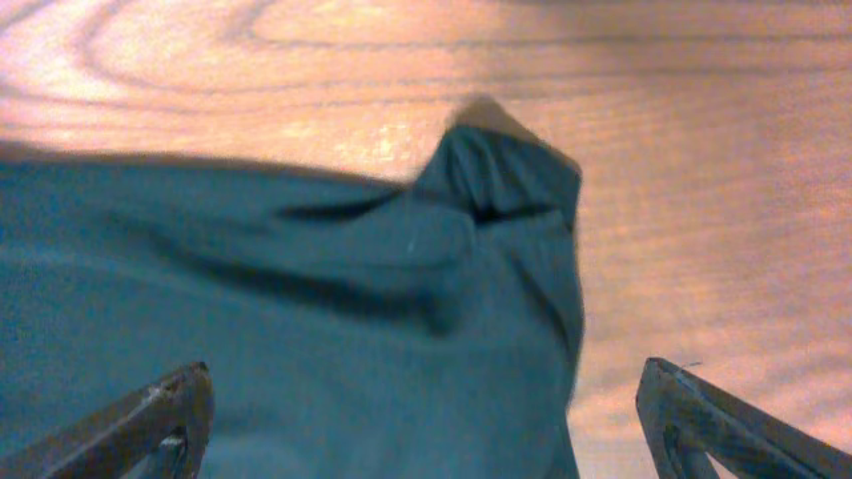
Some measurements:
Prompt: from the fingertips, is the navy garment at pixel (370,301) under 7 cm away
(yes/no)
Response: no

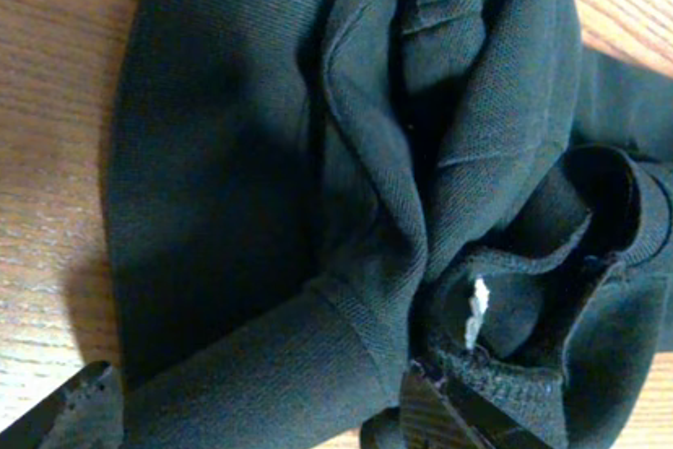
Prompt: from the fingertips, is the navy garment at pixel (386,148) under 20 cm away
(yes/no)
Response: yes

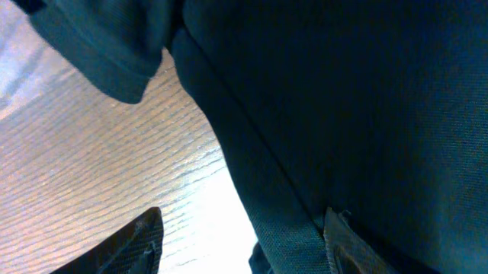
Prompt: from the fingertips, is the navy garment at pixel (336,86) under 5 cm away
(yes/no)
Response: no

